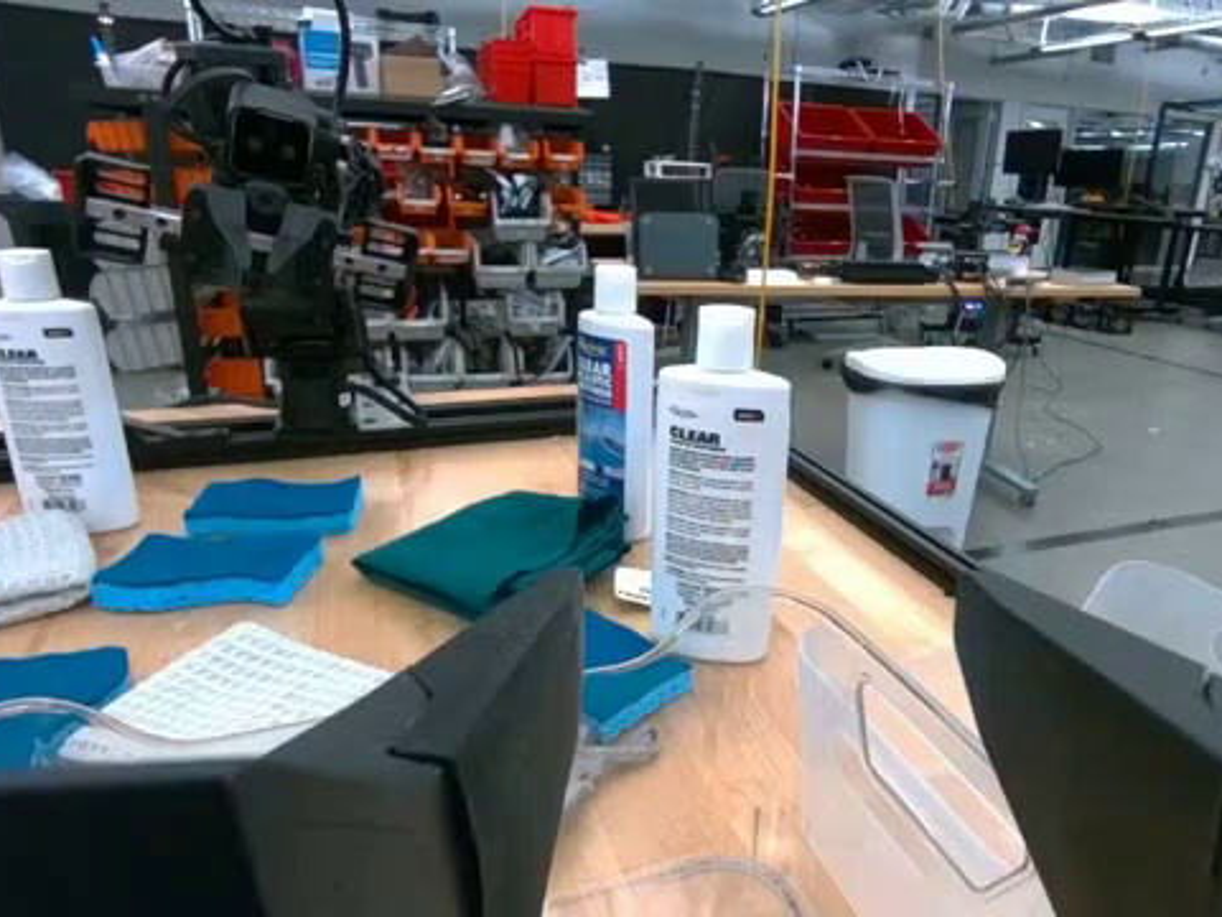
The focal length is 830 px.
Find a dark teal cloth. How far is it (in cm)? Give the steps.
Location: (464, 561)
Edges: (399, 588), (619, 509)
Span in pixels = sqrt((619 - 399)^2 + (588 - 509)^2) = 234 px
Physical span ≈ 13.6 cm
Depth = focal length * physical span / span in pixels = 830 * 13.6 / 234 = 48.2 cm
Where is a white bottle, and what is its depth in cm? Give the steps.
Location: (34, 327)
Edges: (21, 250), (86, 528)
Span in pixels = sqrt((86 - 21)^2 + (528 - 250)^2) = 285 px
Physical span ≈ 17.4 cm
Depth = focal length * physical span / span in pixels = 830 * 17.4 / 285 = 50.7 cm
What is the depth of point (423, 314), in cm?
223.2
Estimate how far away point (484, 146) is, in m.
2.162
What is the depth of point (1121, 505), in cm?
293.3
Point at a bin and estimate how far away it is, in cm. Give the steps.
Location: (922, 390)
Edges: (847, 418), (983, 452)
Span in pixels = sqrt((983 - 847)^2 + (452 - 418)^2) = 140 px
Physical span ≈ 39.0 cm
Depth = focal length * physical span / span in pixels = 830 * 39.0 / 140 = 231.2 cm
